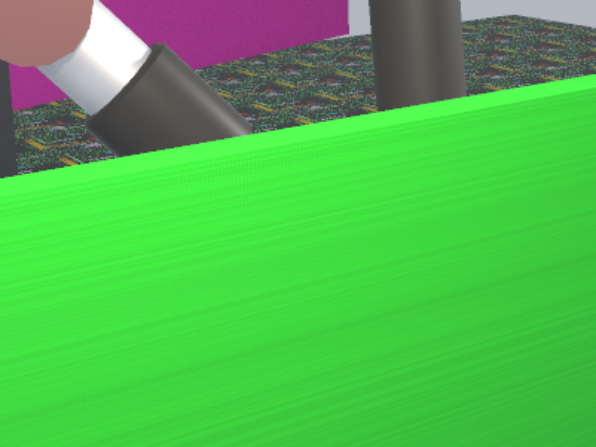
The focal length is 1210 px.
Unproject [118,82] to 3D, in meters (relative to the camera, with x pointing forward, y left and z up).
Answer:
(0.657, 0.098, 0.077)

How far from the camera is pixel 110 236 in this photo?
401 millimetres

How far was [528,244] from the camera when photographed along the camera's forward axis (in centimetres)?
51.3

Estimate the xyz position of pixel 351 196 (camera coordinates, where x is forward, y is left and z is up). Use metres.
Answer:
(0.454, -0.020, 0.010)

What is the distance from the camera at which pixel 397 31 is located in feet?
2.695

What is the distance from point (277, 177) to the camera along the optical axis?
43.2 centimetres

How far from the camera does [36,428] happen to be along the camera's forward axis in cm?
40.4

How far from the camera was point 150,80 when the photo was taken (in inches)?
25.79

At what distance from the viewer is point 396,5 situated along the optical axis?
81.8cm

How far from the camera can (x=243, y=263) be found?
17.08 inches

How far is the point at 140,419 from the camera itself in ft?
1.399

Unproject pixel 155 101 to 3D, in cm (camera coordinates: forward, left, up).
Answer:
(65.6, 7.7, 6.6)
